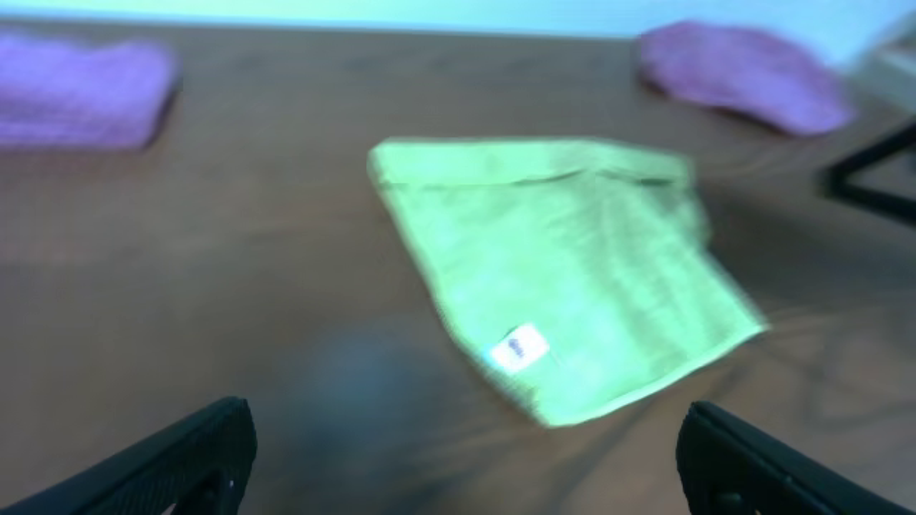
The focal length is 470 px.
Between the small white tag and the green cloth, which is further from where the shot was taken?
green cloth
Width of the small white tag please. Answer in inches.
0.8
